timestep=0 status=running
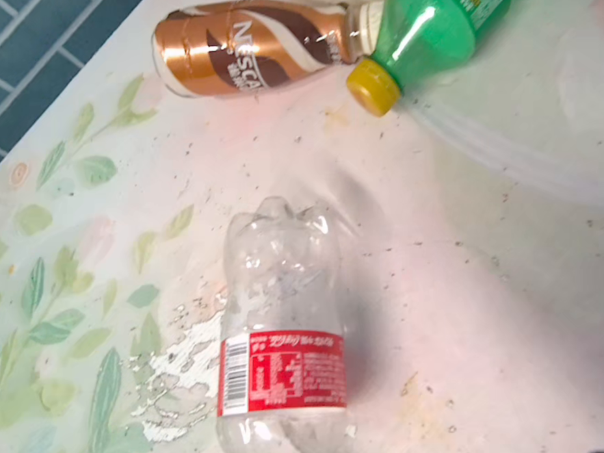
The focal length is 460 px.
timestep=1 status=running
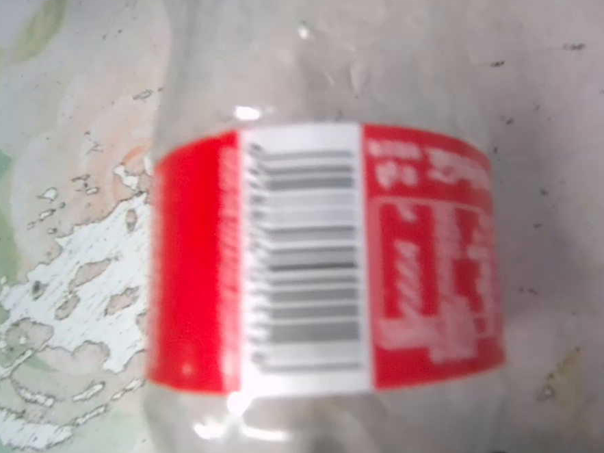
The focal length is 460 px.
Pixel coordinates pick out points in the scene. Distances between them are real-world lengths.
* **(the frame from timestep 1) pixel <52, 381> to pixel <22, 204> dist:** 5.8cm
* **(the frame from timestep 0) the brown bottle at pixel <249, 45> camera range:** 30.6cm
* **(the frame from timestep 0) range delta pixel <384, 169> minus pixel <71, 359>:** -6.8cm
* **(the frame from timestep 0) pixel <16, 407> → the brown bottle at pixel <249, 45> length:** 29.4cm
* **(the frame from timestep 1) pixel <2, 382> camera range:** 16.3cm
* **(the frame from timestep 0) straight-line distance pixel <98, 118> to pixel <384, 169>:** 29.3cm
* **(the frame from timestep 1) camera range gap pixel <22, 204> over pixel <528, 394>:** 7.4cm
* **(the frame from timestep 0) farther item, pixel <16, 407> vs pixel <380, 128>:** pixel <16, 407>
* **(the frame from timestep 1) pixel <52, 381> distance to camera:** 15.4cm
